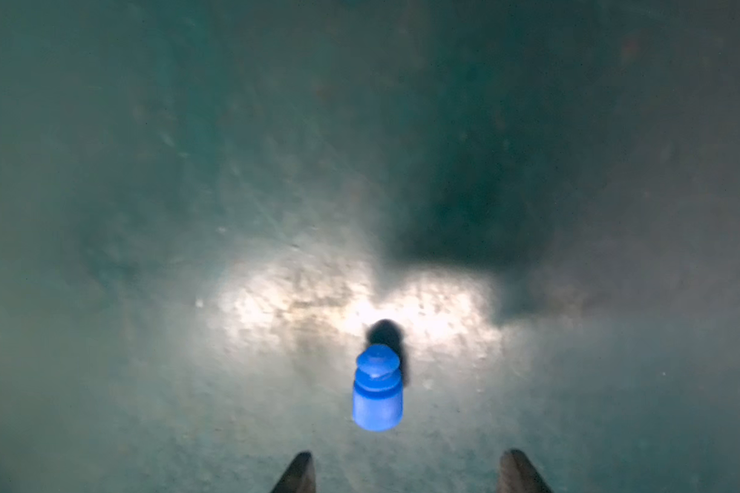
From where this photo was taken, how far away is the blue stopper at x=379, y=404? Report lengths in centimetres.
12.3
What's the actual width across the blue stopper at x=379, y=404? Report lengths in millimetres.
15
